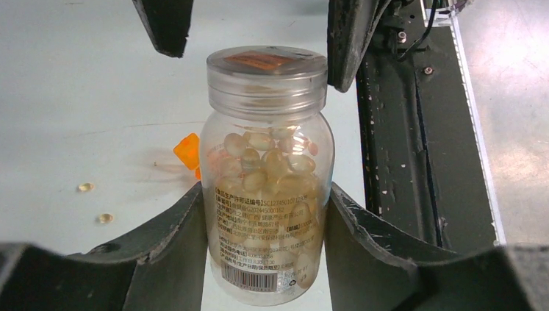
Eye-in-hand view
Taking depth into account, the surface at <420, 107> and the surface at <209, 138> are 33.8cm apart.
Of the surface at <162, 246> and the surface at <90, 264>, the more distant from the viewpoint is the surface at <162, 246>.
The distance separating the surface at <378, 165> and the surface at <223, 14> is roughly 28.6cm.
Seen from the camera, of the surface at <223, 14> and the surface at <378, 165> the further one is the surface at <223, 14>.
The picture puts the surface at <85, 165> at a depth of 36.4cm.
The z-distance from the camera to the surface at <420, 107> is 37.5cm.
The surface at <209, 138> has a depth from the camera of 10.5cm.
